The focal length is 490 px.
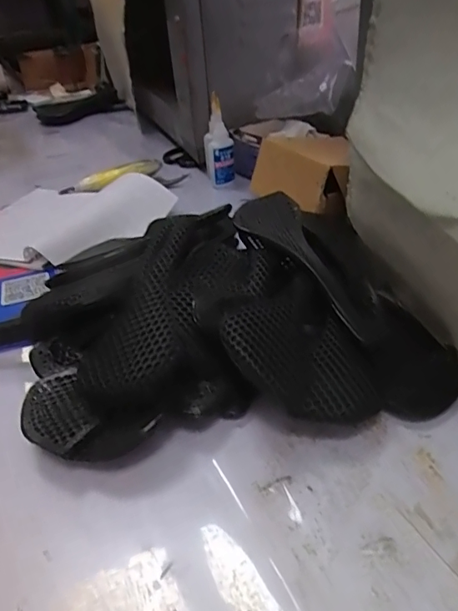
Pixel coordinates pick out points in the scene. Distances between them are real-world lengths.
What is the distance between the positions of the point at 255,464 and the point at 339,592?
4.04 inches

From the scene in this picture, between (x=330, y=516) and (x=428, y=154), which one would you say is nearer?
(x=330, y=516)

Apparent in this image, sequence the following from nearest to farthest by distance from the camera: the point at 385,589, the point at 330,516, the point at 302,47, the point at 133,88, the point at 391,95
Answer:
the point at 385,589
the point at 330,516
the point at 391,95
the point at 302,47
the point at 133,88

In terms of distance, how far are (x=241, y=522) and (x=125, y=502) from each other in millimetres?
85

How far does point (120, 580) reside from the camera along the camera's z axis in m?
0.301

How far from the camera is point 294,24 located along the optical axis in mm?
772

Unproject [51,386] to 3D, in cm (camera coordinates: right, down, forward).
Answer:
(-14.8, 6.7, 40.7)

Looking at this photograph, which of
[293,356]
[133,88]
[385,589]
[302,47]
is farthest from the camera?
[133,88]

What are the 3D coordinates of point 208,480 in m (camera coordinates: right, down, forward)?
(-0.015, 0.127, 0.354)

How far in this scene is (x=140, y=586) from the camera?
0.973ft

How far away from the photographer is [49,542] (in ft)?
1.065

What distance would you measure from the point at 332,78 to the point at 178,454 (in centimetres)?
64.9

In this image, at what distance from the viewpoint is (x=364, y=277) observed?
1.450ft

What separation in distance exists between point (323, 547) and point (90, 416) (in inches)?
7.34

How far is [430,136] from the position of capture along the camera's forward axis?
0.401m

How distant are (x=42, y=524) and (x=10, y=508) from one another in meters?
0.033

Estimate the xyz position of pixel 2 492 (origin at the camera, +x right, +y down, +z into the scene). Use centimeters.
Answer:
(-16.9, 13.9, 36.4)

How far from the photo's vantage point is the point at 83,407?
37.6cm

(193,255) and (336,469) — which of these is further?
(193,255)

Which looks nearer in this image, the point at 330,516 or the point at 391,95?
the point at 330,516

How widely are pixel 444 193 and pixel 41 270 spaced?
0.483 metres

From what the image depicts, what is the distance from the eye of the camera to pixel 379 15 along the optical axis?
0.415 m

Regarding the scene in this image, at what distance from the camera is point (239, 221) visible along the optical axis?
510 millimetres
